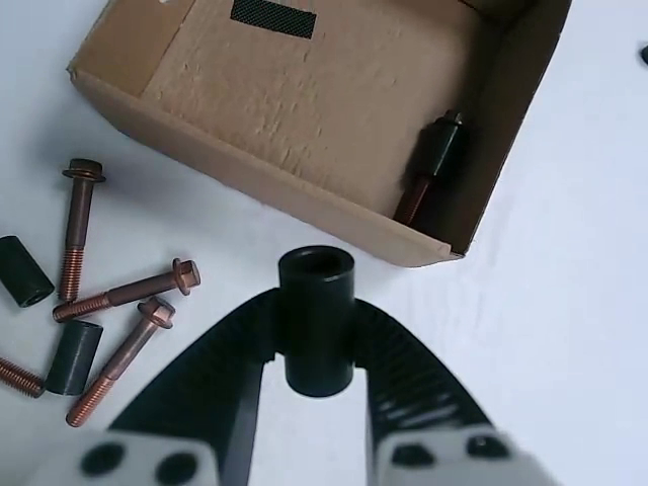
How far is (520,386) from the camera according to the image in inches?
10.97

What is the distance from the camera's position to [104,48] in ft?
0.692

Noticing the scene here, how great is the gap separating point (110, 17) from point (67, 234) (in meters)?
0.109

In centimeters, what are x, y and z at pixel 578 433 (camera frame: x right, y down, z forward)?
(15.1, 11.7, 28.1)

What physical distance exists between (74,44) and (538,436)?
0.358 meters

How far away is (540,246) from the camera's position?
0.296 meters

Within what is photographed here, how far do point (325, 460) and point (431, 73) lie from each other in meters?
0.242

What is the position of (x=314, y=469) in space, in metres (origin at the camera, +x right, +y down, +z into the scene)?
(-0.010, 0.122, 0.248)

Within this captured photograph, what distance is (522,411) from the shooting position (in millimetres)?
276

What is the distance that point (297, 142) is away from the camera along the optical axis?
0.273m

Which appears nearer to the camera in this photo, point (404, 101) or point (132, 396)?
point (132, 396)

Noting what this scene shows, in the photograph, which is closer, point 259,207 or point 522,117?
point 522,117

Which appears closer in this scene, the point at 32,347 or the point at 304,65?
the point at 32,347

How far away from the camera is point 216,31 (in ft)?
0.907

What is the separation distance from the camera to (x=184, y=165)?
0.261m

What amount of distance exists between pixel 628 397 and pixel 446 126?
0.681ft

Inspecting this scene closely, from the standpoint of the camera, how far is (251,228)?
261 millimetres
